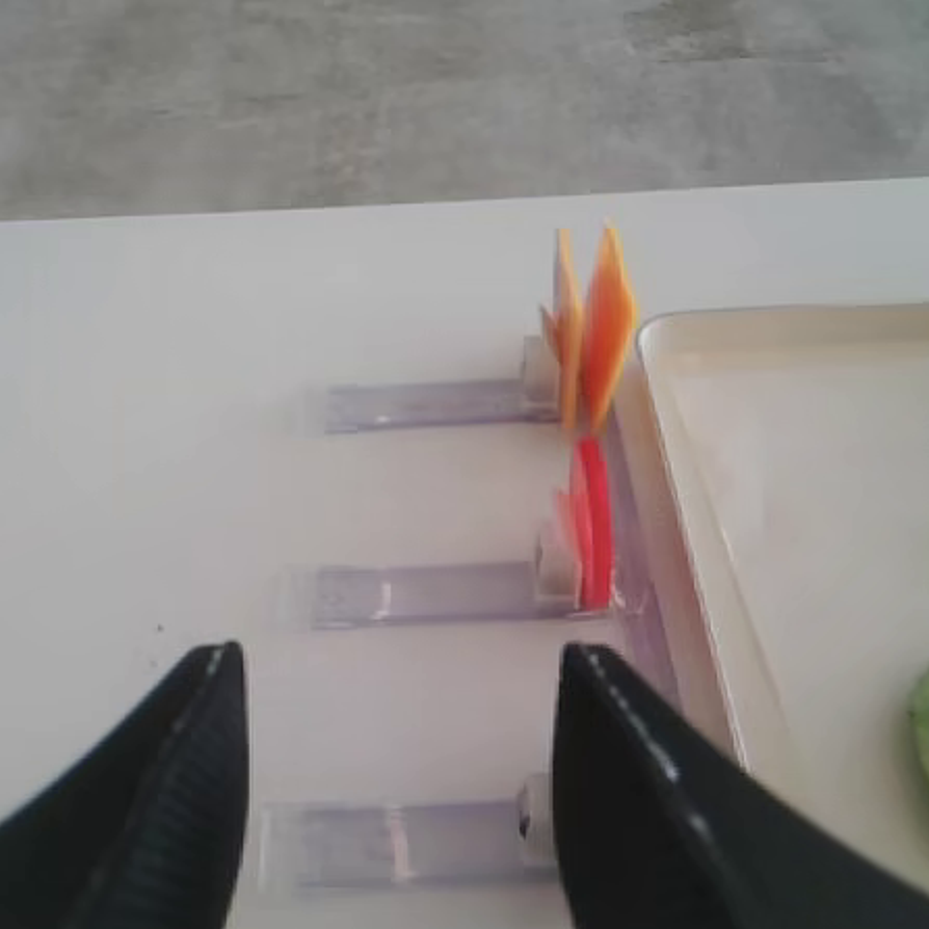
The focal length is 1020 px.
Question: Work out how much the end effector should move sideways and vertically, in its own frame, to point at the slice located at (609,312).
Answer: Move 11.3 cm right and 5.4 cm down.

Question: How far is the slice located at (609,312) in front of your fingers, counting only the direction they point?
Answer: Close to 40.4 cm.

